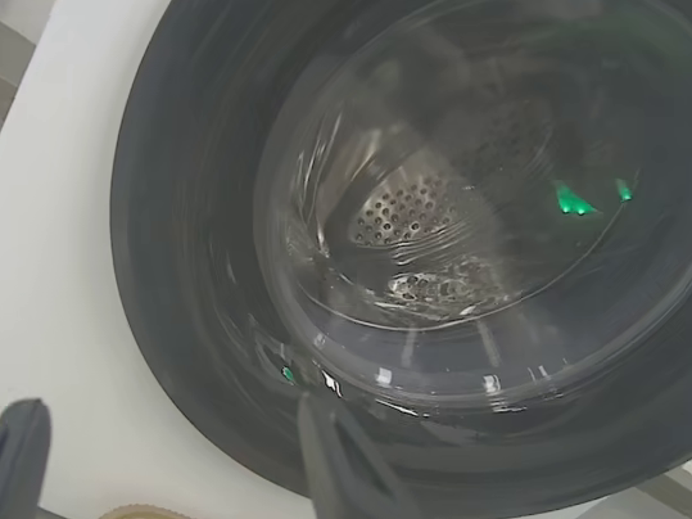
1. Kindly provide the distance between the spot at 326,371 and the spot at 487,269.
[A] 14.2 cm [B] 7.1 cm
A
2. distance camera the spot at 250,98
[A] 35.7 cm [B] 143.1 cm [C] 71.5 cm
A
3. Which of these two is further from the camera: the spot at 580,80, the spot at 220,479?
[A] the spot at 580,80 [B] the spot at 220,479
B
4. What is the true 3D distance from the spot at 250,98 to the spot at 311,316?
[A] 37.6 cm [B] 18.9 cm [C] 74.9 cm [D] 9.5 cm
B
5. Give me the range from the camera to the spot at 326,371.
[A] 33.3 cm [B] 49.0 cm
B
6. how far the spot at 73,482 from the spot at 580,80
[A] 25.8 cm [B] 48.0 cm [C] 89.4 cm [D] 13.9 cm
B
7. what depth is the spot at 311,316 at
[A] 15.6 cm [B] 86.7 cm [C] 49.0 cm [D] 27.7 cm
C
